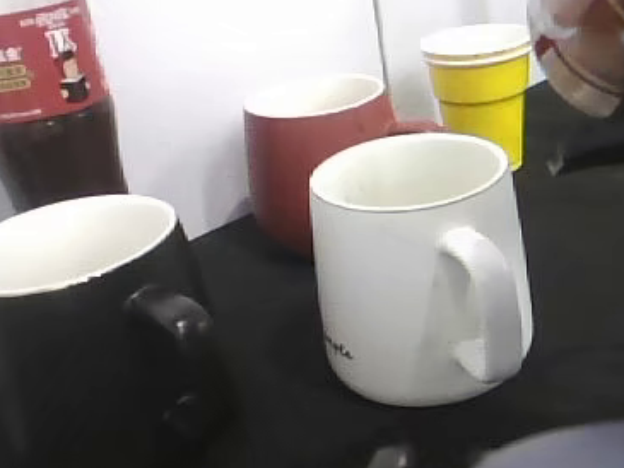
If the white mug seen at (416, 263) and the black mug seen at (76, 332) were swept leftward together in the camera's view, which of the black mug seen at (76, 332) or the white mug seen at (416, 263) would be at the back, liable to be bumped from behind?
the white mug
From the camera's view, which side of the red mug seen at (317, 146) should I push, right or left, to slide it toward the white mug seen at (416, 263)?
left
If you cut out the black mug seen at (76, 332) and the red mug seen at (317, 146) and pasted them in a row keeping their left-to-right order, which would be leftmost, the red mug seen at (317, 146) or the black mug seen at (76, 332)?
the black mug
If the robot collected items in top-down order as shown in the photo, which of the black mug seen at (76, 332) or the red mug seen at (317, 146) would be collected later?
the black mug
